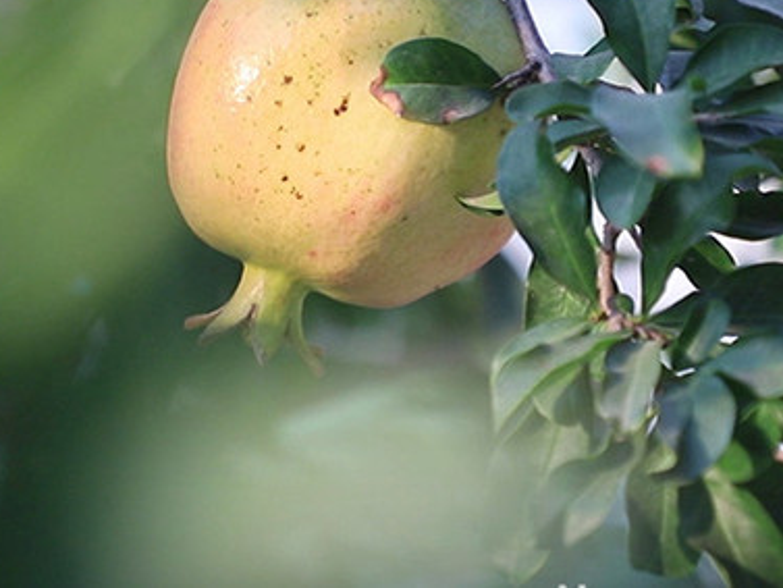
The sunlit leaf at (435, 82) has a width of 2.0 cm.
